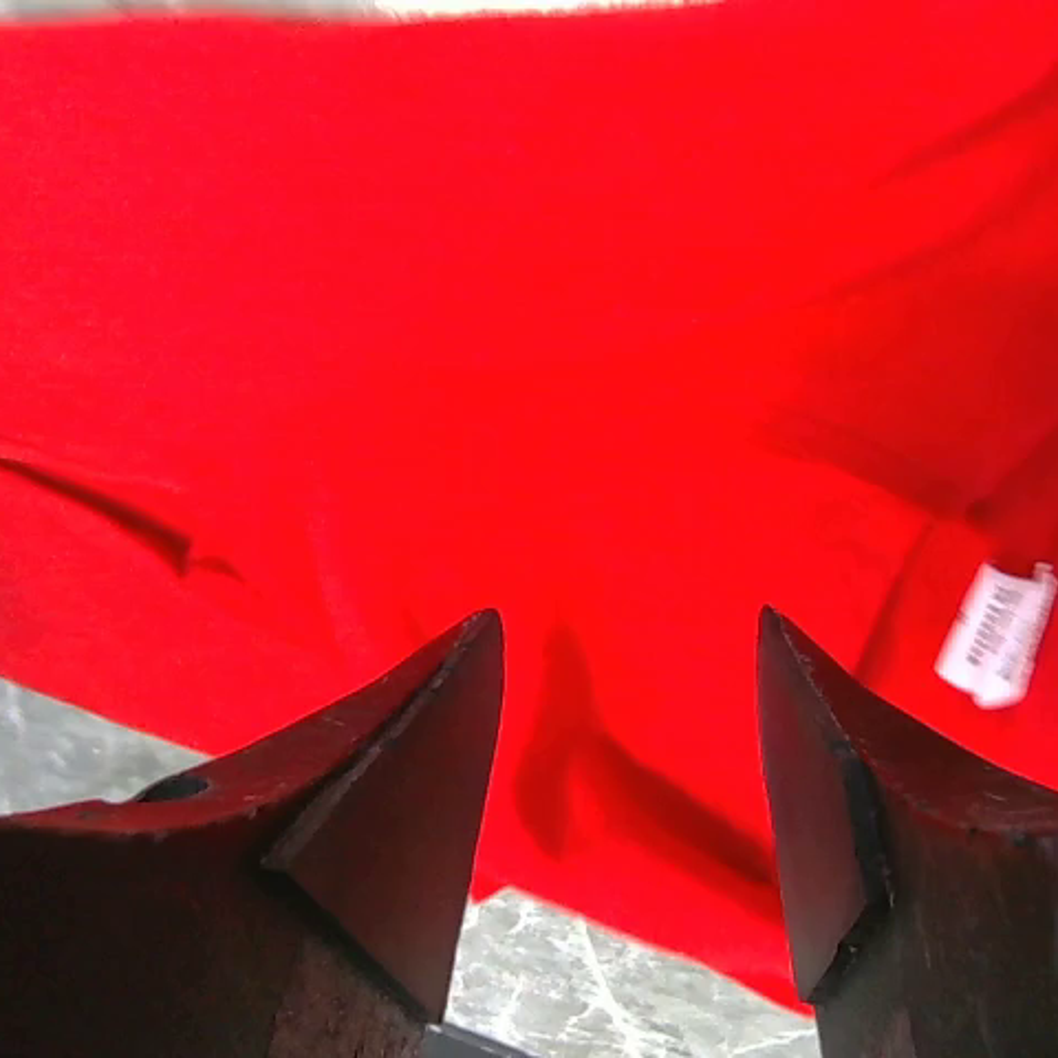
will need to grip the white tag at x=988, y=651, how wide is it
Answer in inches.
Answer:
0.6 in
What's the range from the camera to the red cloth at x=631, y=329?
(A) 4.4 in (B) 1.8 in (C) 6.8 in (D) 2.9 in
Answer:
C
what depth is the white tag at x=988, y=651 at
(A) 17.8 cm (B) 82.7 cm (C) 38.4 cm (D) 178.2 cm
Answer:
A
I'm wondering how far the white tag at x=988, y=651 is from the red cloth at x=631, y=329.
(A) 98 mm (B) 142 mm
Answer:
A
